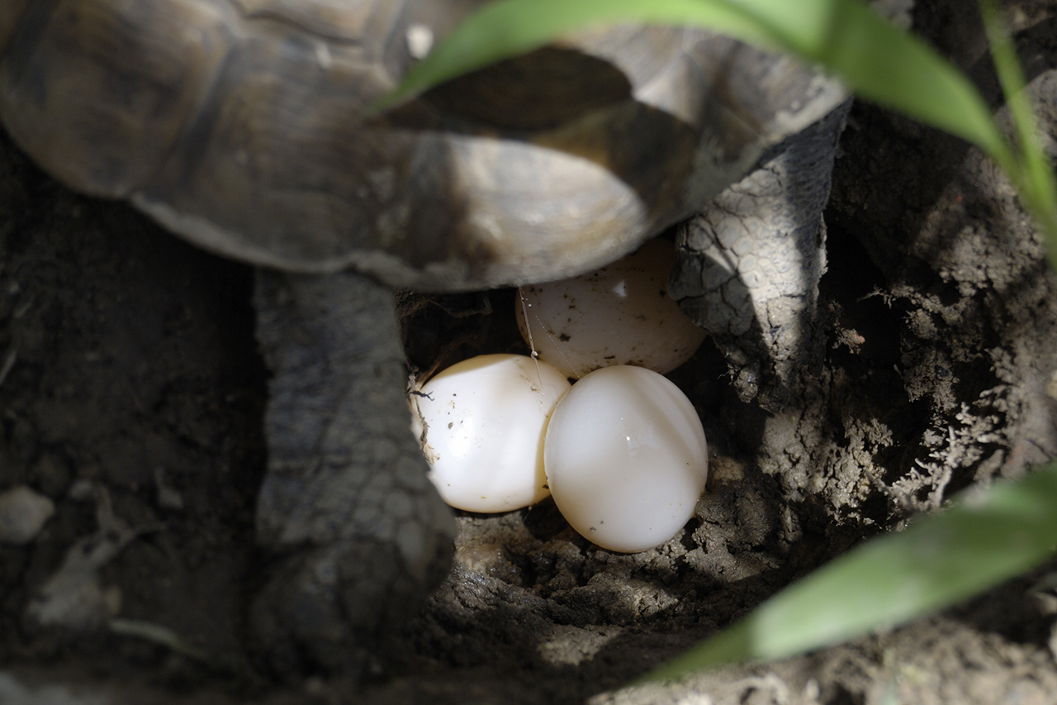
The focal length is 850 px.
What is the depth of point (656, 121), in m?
0.12
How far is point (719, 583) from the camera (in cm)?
15.9
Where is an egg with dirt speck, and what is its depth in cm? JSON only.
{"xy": [487, 431], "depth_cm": 16.4}
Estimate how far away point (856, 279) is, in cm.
16.5
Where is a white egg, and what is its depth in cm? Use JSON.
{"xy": [610, 317], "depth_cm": 17.1}
